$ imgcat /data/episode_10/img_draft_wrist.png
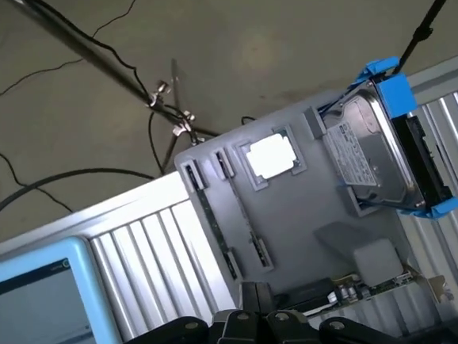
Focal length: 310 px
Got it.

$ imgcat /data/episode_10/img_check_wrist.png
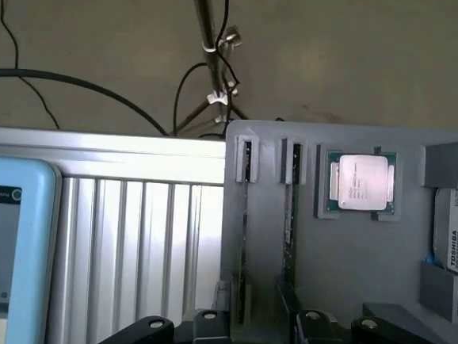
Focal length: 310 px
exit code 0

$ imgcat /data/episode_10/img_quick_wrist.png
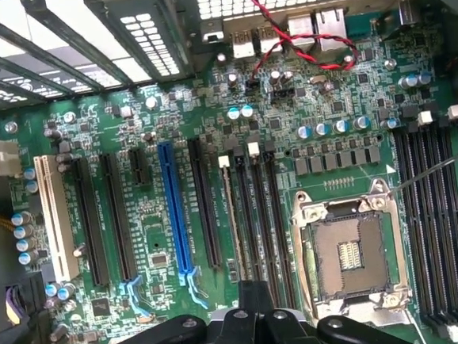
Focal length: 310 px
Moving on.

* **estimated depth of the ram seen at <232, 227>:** 9 inches
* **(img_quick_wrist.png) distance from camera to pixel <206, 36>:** 8 inches
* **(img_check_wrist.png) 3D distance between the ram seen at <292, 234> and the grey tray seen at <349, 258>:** 2 inches
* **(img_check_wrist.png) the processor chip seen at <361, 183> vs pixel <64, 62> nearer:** The processor chip seen at <361, 183>
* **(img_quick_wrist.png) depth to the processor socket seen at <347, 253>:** 9 inches
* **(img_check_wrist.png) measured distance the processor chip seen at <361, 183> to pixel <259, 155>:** 3 inches
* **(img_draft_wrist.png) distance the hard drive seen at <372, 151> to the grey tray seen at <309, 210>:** 5 inches
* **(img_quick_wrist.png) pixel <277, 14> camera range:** 7 inches
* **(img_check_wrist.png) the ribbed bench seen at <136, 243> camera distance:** 10 inches
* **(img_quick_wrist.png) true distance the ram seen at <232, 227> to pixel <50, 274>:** 5 inches
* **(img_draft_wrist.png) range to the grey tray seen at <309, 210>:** 14 inches
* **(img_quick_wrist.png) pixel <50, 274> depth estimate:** 9 inches
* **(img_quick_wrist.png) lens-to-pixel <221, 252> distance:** 9 inches
